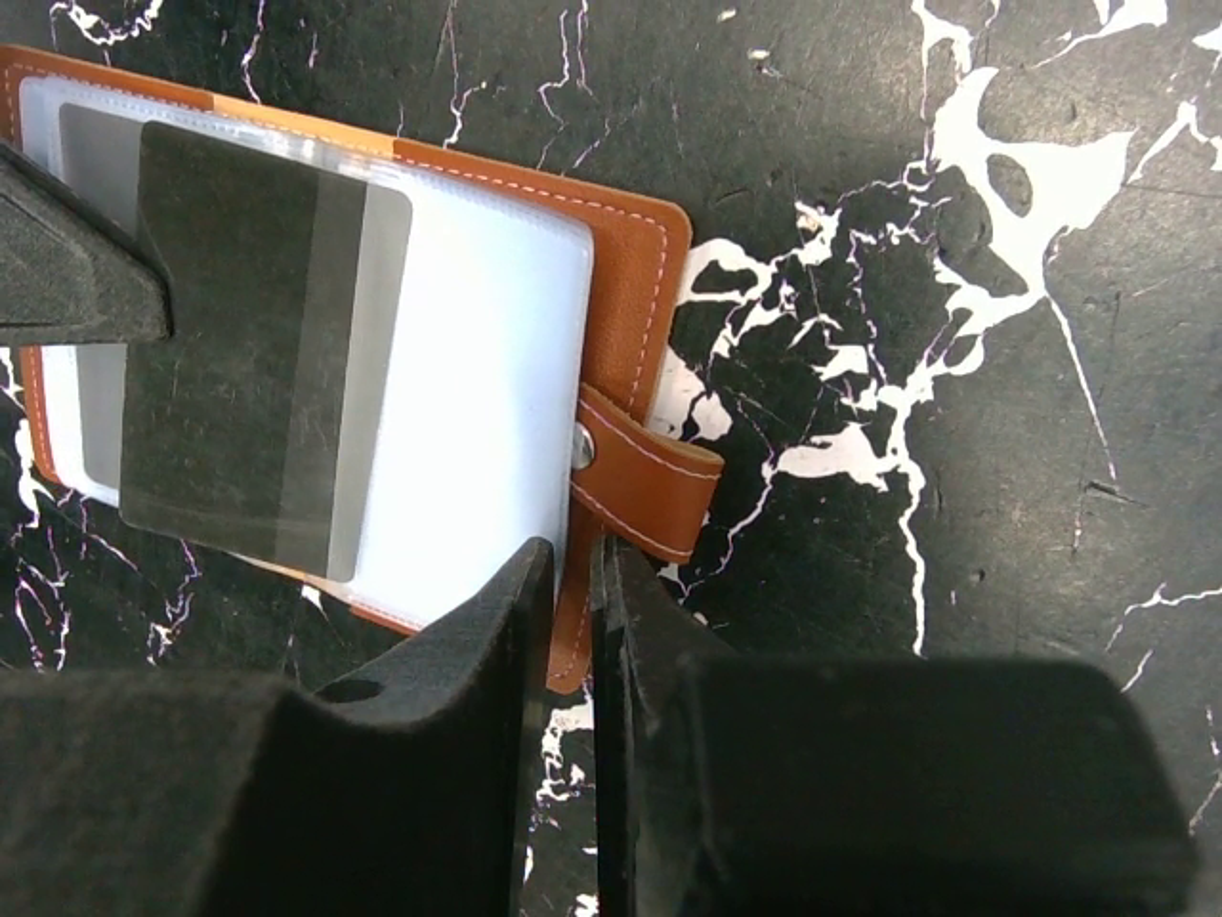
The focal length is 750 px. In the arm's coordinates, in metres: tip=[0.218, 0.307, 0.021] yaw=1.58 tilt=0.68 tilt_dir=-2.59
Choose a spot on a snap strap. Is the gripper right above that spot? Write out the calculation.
Snap strap: at (650, 488)
Spot straight below the gripper: (575, 546)
Error right in the image ≈ 0.017 m
Error up in the image ≈ 0.017 m
Image right, in the arm's axes = (cos(yaw), sin(yaw)) = (cos(1.58), sin(1.58)) = (-0.009, 1.000)
Image up, in the arm's axes = (-sin(yaw), cos(yaw)) = (-1.000, -0.009)
Move = error right · image right + error up · image up = 0.017 · (-0.009, 1.000) + 0.017 · (-1.000, -0.009) = (-0.017, 0.017) m
New position = tip + move = (0.218, 0.307) + (-0.017, 0.017) = (0.201, 0.324) m
Distance to move = √((-0.017)² + 0.017²) = 0.024 m
Lined up (within 0.02 m)? 0.024 ≥ 0.02, so no
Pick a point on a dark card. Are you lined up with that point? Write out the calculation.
Dark card: at (251, 344)
Spot straight below the gripper: (575, 546)
Error right in the image ≈ -0.067 m
Error up in the image ≈ 0.038 m
Image right, in the arm's axes = (cos(yaw), sin(yaw)) = (cos(1.58), sin(1.58)) = (-0.009, 1.000)
Image up, in the arm's axes = (-sin(yaw), cos(yaw)) = (-1.000, -0.009)
Move = error right · image right + error up · image up = -0.067 · (-0.009, 1.000) + 0.038 · (-1.000, -0.009) = (-0.037, -0.067) m
New position = tip + move = (0.218, 0.307) + (-0.037, -0.067) = (0.181, 0.240) m
Distance to move = √((-0.037)² + (-0.067)²) = 0.077 m
Lined up (within 0.02 m)? 0.077 ≥ 0.02, so no
